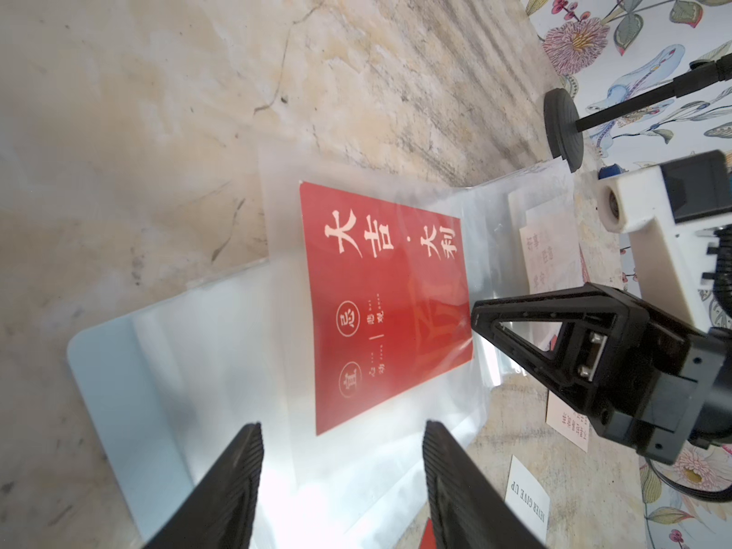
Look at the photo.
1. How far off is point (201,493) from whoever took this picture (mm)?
65 mm
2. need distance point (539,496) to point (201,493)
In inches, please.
12.8 in
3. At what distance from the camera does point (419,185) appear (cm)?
20.9 cm
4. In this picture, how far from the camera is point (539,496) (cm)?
29.0 cm
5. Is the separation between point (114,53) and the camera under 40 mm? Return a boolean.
False
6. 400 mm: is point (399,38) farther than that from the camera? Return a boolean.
False
